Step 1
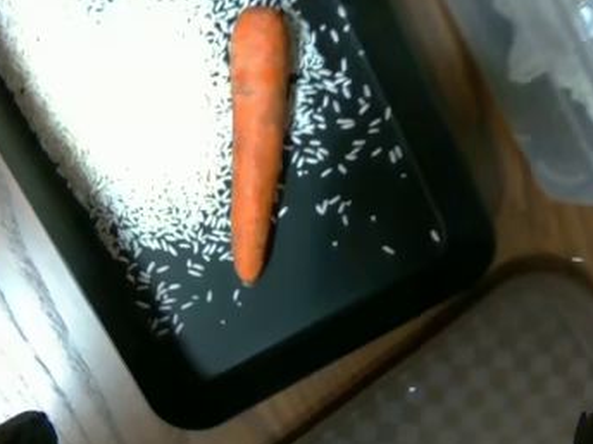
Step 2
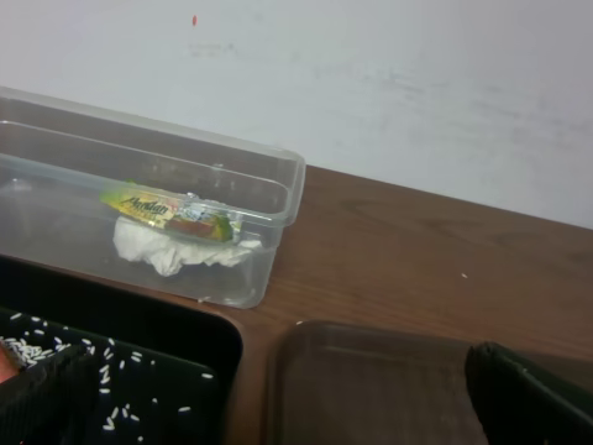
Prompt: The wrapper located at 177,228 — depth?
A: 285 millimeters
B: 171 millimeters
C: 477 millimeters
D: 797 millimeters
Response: A

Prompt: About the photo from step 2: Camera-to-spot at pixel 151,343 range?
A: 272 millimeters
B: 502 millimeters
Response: A

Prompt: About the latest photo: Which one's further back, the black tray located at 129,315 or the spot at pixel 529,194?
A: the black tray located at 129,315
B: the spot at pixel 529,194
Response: B

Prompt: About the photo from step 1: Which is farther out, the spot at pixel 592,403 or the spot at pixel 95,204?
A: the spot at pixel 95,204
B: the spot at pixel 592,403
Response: B

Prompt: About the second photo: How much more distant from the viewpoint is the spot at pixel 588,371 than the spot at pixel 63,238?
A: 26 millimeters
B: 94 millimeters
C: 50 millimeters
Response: C

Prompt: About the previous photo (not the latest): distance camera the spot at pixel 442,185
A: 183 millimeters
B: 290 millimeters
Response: B

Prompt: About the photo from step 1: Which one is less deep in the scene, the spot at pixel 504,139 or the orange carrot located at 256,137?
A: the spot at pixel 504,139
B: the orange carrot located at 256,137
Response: B

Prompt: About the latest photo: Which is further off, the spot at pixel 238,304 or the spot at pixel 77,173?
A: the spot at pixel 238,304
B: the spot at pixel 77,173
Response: A

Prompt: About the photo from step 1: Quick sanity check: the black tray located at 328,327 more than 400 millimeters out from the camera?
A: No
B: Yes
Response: A

